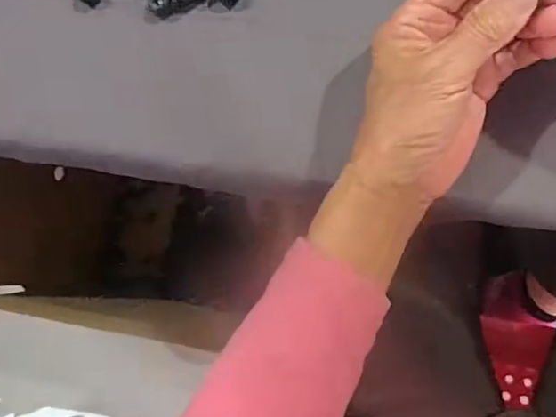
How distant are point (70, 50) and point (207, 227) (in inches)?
17.70

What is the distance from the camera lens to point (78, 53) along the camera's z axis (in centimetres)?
50.8

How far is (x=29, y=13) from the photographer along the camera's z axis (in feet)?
1.529

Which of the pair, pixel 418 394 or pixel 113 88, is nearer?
pixel 418 394

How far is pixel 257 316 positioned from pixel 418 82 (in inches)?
5.68

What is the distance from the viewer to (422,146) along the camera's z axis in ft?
0.813

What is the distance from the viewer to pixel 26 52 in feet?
1.532

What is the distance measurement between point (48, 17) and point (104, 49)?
0.202 feet

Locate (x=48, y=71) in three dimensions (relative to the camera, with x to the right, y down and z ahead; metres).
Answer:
(-0.203, -0.122, 0.482)

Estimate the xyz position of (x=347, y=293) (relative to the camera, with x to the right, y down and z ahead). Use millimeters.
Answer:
(36, 44, 277)

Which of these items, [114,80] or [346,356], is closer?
[346,356]

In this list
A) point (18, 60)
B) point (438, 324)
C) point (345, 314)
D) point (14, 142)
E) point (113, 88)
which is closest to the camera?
point (345, 314)

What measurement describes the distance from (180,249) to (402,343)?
536 millimetres

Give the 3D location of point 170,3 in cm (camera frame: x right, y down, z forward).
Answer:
(-6.7, -12.8, 33.4)

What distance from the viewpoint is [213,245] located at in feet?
2.999

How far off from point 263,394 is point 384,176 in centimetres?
12.3

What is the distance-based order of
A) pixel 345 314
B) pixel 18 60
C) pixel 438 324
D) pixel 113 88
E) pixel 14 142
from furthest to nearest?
pixel 113 88, pixel 18 60, pixel 438 324, pixel 14 142, pixel 345 314

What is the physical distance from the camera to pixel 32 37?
0.470 metres

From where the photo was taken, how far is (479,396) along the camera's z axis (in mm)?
403

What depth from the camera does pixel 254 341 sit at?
27.9 cm

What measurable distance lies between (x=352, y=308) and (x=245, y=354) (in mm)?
60

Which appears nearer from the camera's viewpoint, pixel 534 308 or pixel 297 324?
pixel 297 324

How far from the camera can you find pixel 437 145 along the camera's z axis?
0.250 m
